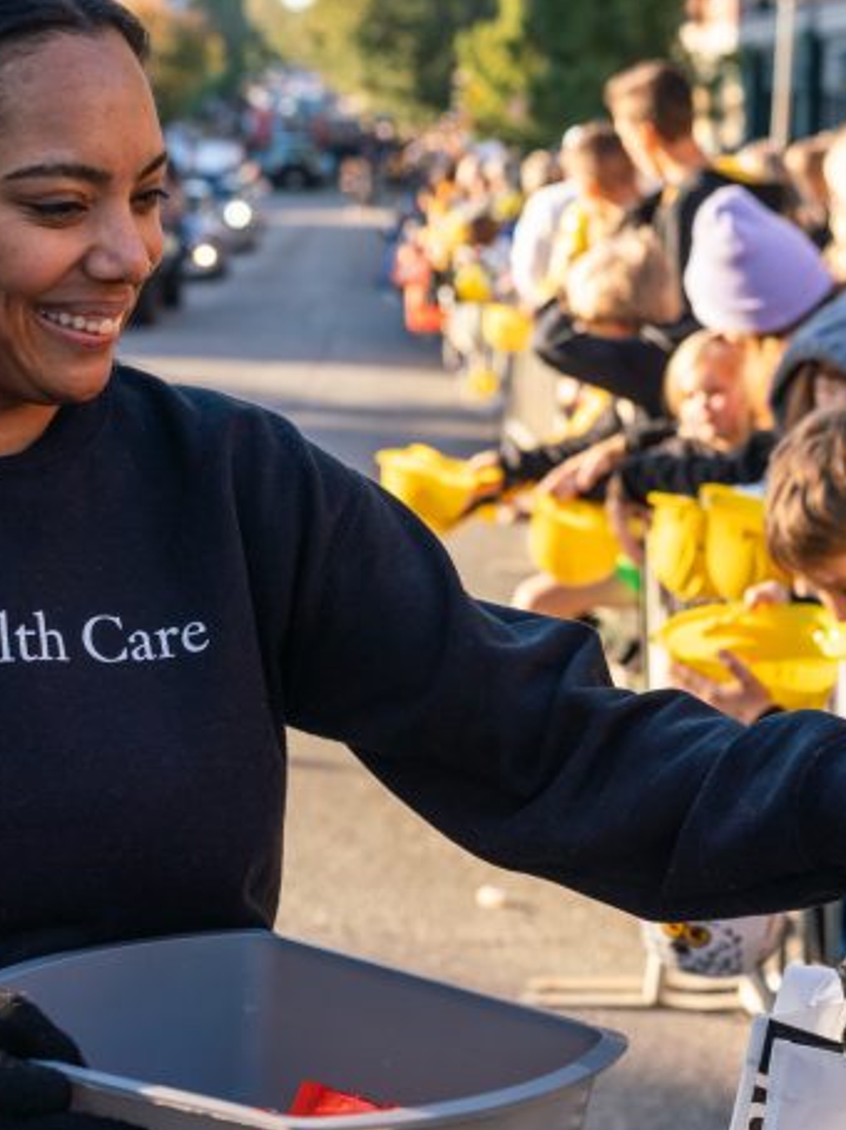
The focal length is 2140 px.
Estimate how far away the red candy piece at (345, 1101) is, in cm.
198.4
